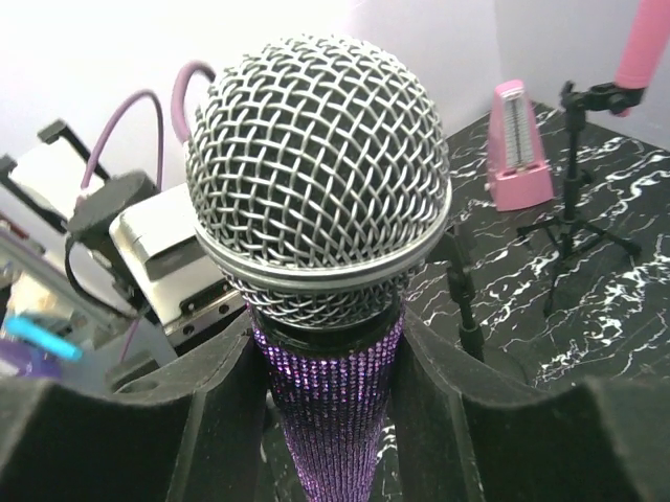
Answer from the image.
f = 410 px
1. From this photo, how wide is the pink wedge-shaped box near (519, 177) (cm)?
8.5cm
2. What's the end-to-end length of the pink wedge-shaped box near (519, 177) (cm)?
20.2cm
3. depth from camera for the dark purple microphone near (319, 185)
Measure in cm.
6.8cm
